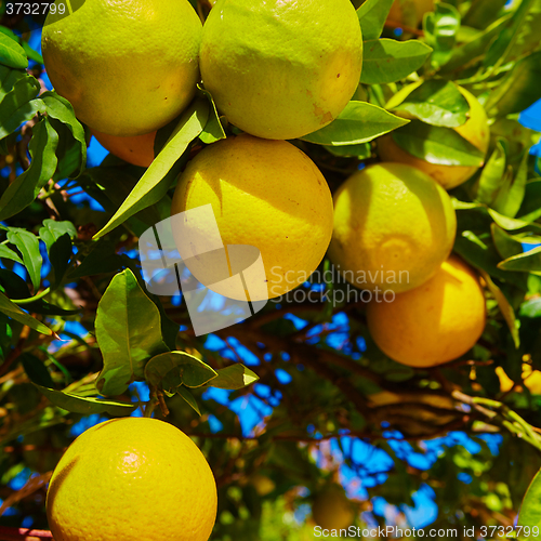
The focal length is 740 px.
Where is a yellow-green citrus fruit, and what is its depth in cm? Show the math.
Location: (262, 206)
Edge pixels: (206, 147), (320, 260)
Size in pixels = √((320 − 206)² + (260 − 147)²) = 161 px
Real size ≈ 7.5 cm
Distance = focal length × real size / size in pixels = 740 × 7.5 / 161 = 34.5 cm
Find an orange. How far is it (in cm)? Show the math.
Location: (391, 227)
Edge pixels: (363, 288), (418, 170)
Size in pixels = √((418 − 363)² + (288 − 170)²) = 130 px
Real size ≈ 7.5 cm
Distance = focal length × real size / size in pixels = 740 × 7.5 / 130 = 42.7 cm
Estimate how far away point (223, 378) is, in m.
0.345
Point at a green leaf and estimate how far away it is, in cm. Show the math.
Location: (161, 166)
Edge pixels: (99, 237), (208, 103)
Size in pixels = √((208 − 99)² + (237 − 103)²) = 173 px
Real size ≈ 7.6 cm
Distance = focal length × real size / size in pixels = 740 × 7.6 / 173 = 32.5 cm
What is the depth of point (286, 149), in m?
0.358
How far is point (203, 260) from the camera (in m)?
0.345
